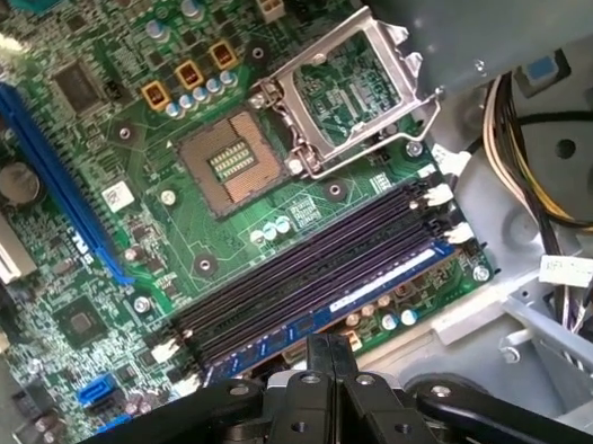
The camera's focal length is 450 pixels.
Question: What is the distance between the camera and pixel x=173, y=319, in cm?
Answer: approx. 21.9 centimeters

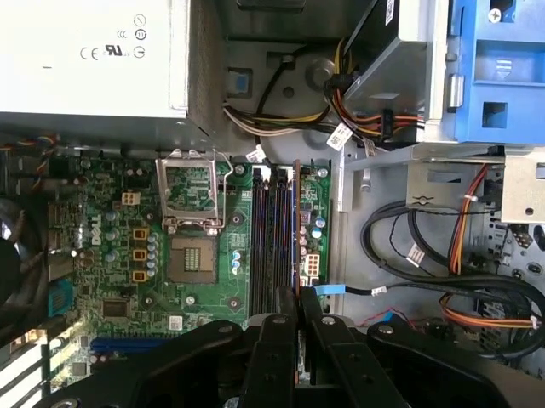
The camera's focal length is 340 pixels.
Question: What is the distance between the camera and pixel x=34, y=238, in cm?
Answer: approx. 22.9 centimeters

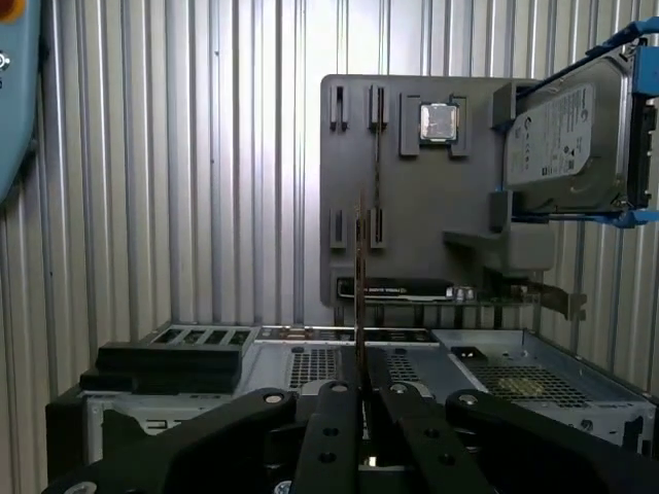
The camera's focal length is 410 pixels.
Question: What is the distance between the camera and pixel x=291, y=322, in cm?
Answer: approx. 38.9 centimeters

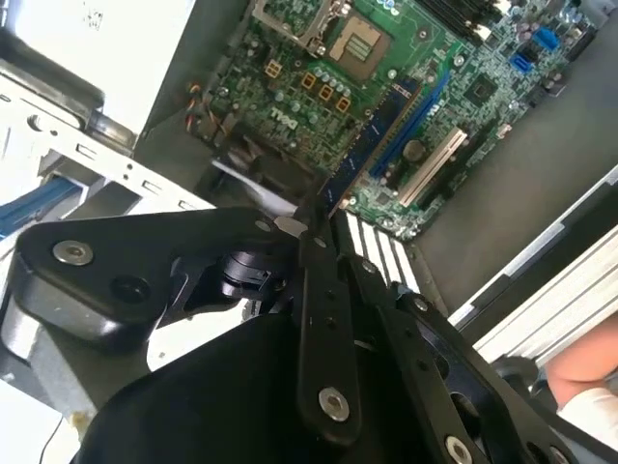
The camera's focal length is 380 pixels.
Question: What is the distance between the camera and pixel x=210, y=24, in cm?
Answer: approx. 23.3 centimeters

